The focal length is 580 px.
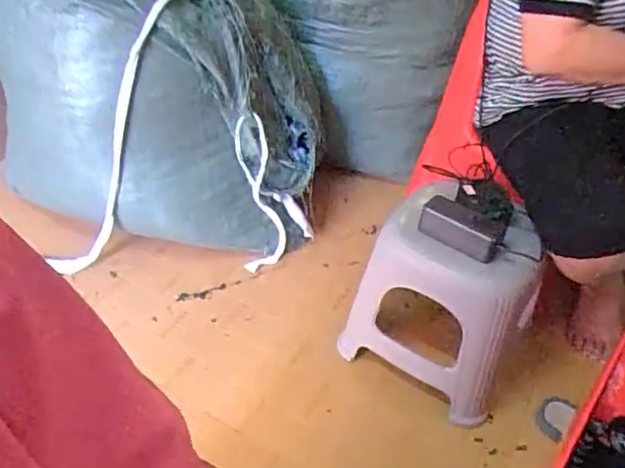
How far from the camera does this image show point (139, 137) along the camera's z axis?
1.179m

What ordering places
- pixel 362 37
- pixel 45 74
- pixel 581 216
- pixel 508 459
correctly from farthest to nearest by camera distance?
pixel 362 37, pixel 581 216, pixel 45 74, pixel 508 459

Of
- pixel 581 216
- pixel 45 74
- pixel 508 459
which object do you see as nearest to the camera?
pixel 508 459

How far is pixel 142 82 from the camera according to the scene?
45.69 inches

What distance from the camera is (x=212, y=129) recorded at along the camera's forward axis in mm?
1235

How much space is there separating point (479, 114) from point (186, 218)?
667 mm

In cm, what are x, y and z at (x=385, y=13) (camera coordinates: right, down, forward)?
(19.2, -58.2, 153.1)

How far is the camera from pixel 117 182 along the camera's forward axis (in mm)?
1168

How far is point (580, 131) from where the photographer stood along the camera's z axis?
3.747 ft

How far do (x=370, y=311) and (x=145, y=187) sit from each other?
52.4 cm

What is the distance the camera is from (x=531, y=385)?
1170 mm

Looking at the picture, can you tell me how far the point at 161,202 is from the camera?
1.218 meters

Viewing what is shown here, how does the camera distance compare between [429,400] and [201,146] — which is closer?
[429,400]

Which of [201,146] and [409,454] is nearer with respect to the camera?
[409,454]

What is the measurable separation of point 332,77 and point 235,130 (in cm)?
49.6

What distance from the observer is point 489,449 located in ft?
3.388

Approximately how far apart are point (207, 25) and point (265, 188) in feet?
1.253

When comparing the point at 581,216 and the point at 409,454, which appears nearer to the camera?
the point at 409,454

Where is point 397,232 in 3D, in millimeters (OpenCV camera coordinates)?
(155, -2, 1055)

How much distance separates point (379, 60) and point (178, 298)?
0.850m

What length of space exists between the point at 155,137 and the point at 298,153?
35.8 cm

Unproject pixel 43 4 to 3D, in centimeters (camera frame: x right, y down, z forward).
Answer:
(-50.5, -43.2, 108.7)

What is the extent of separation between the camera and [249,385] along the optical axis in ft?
3.655
